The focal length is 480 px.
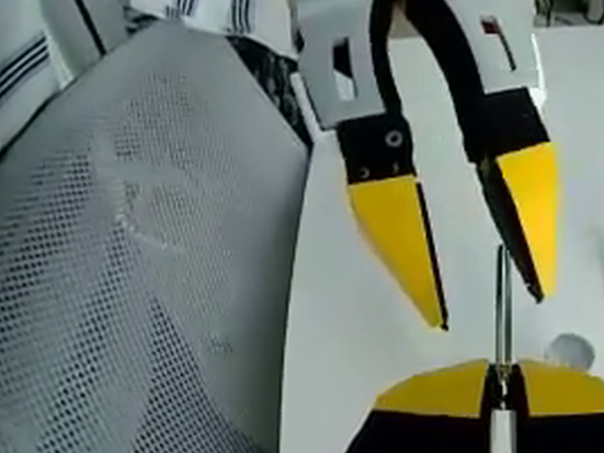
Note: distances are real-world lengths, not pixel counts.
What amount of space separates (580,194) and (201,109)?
10.74 inches

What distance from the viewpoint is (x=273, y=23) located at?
243 mm

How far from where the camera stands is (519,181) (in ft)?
0.431

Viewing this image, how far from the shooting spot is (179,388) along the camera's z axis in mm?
244

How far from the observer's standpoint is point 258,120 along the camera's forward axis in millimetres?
370

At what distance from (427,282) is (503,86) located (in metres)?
0.069

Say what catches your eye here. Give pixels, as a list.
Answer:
- mesh chair (113, 323)
- thin cotter pin (505, 312)

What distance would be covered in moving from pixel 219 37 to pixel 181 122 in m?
0.087

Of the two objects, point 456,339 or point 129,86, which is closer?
point 456,339

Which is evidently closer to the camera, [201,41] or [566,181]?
[566,181]

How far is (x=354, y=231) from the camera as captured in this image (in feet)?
1.059

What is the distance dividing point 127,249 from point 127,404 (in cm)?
8.2

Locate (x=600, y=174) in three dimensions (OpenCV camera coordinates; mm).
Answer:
(214, -34, 295)

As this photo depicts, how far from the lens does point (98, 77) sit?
0.873 ft

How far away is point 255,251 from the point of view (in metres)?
0.331

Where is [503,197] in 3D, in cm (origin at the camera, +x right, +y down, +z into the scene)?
(6.0, -0.8, 13.3)

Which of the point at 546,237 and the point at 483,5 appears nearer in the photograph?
the point at 546,237

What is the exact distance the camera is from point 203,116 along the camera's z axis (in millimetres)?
324
